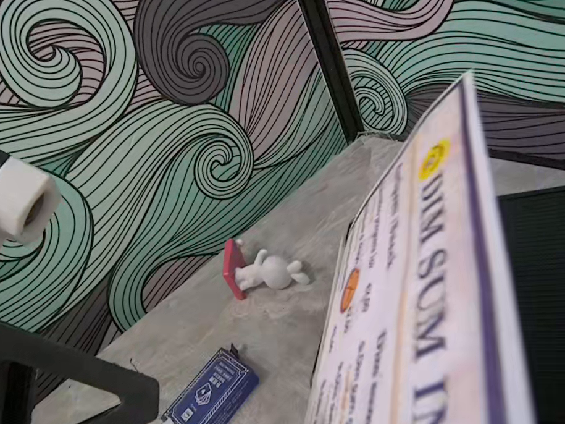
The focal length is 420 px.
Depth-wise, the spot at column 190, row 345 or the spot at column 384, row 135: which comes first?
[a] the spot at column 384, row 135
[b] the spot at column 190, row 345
b
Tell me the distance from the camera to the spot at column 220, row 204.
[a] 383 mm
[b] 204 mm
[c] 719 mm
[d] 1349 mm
c
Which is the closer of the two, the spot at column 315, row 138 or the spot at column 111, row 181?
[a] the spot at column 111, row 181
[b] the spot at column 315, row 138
a
